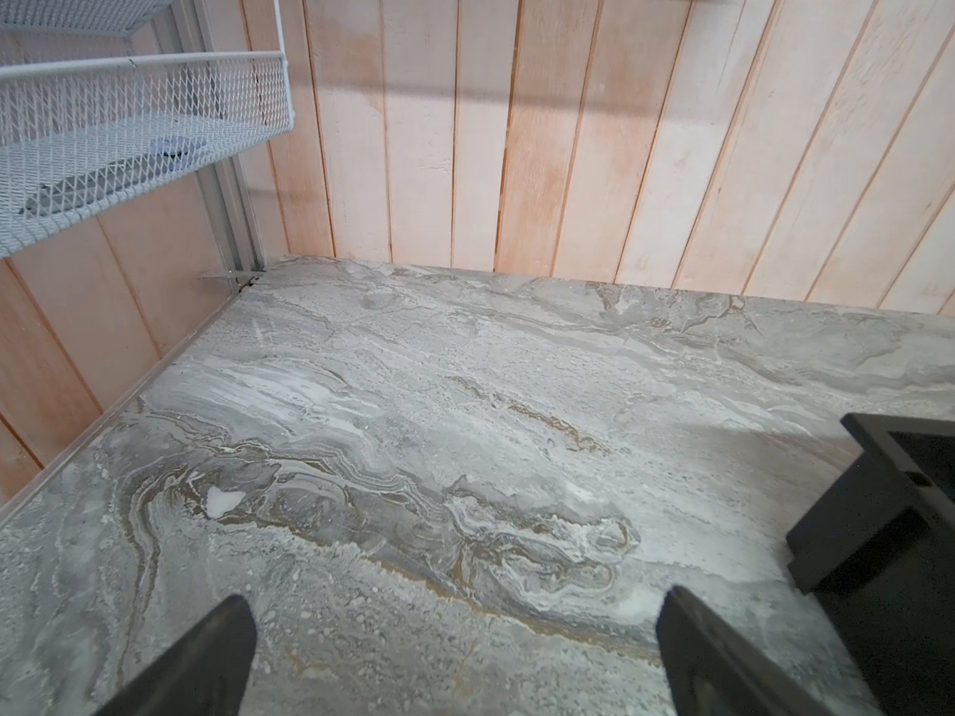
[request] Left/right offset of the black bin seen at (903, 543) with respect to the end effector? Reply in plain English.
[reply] About 176 millimeters right.
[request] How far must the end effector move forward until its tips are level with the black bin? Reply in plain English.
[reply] 54 millimeters in the pointing direction.
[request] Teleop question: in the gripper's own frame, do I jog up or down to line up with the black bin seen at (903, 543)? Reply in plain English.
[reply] You'd move down.
